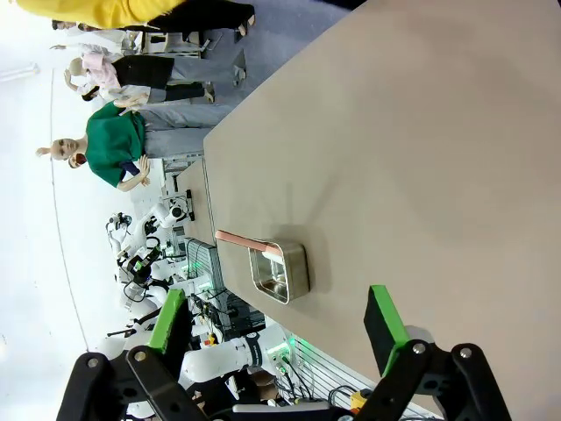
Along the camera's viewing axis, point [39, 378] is 127 inches out.
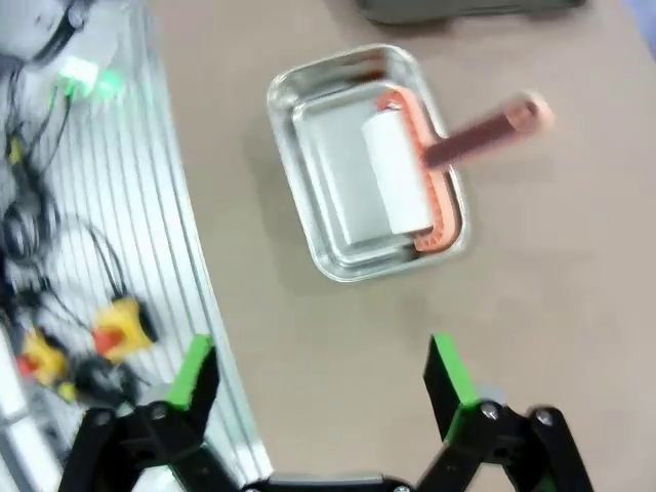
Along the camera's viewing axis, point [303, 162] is 13 inches out.
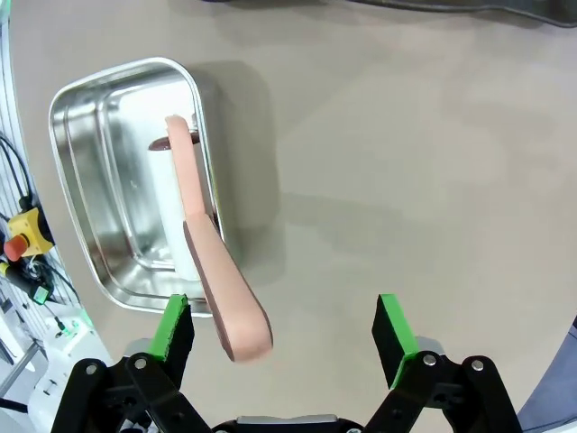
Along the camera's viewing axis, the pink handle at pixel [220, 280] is 5 inches out.
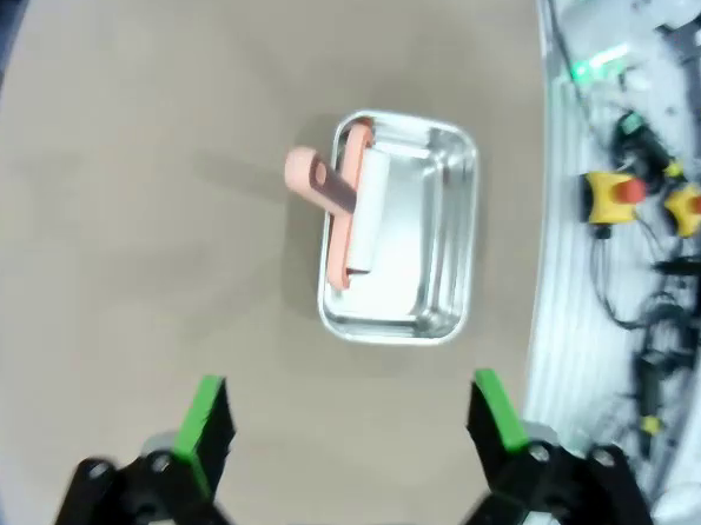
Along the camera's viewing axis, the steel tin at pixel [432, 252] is 16 inches out.
